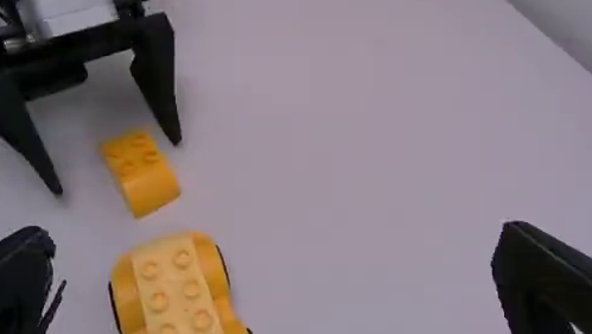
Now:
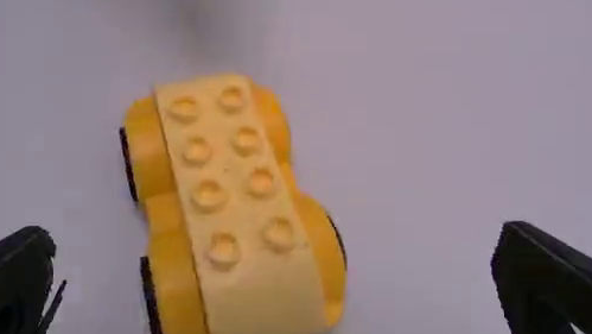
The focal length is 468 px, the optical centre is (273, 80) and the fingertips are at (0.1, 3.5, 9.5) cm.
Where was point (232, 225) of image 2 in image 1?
out of view
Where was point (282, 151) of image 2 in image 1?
[221, 288]
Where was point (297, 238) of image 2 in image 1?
out of view
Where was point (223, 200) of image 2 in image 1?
out of view
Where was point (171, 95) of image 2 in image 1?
[141, 260]
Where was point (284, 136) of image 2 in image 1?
[220, 276]
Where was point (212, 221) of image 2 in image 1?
out of view
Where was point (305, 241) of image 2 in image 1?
out of view
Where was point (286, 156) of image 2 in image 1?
[225, 290]
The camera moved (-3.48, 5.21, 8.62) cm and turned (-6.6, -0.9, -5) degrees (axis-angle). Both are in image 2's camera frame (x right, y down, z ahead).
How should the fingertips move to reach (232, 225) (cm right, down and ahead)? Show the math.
Match in image 1: out of view, so can't triangulate
Depth ~ 13.2 cm
Right of the camera = (x - centre x) * depth / focal length = (232 - 273) * 13.2 / 468 = -1.2 cm
Down from the camera = (y - centre y) * depth / focal length = (225 - 80) * 13.2 / 468 = 4.1 cm
From the fingertips = (right, down, depth) - fingertips = (-1.2, 4.1, 13.2) - (0.1, 3.5, 9.5) = (-1.3, 0.6, 3.7) cm
Between the fingers? no
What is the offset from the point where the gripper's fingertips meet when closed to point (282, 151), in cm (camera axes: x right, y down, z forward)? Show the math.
Match in image 1: (221, 288)
Lens distortion: small
Without the rotation = (221, 288) rotated by (6.6, 0.9, 5) degrees = (216, 221)
Disparity in y = 221 - 151 = 70 px
Pixels from centre = 221 - 80 = 141 px
Depth = (focal length * move down - pixels from centre * move ahead) / disparity = (468 * 5.21 - 141 * 8.62) / 70 = (2438.28 - 1215.42) / 70 = 1222.86 / 70 = 17.5 cm
Right of the camera = (x - centre x) * depth / focal length = (282 - 273) * 17.5 / 468 = 0.3 cm
Down from the camera = (y - centre y) * depth / focal length = (151 - 80) * 17.5 / 468 = 2.7 cm
From the fingertips = (right, down, depth) - fingertips = (0.3, 2.7, 17.5) - (0.1, 3.5, 9.5) = (0.2, -0.8, 8.0) cm
Between the fingers? no
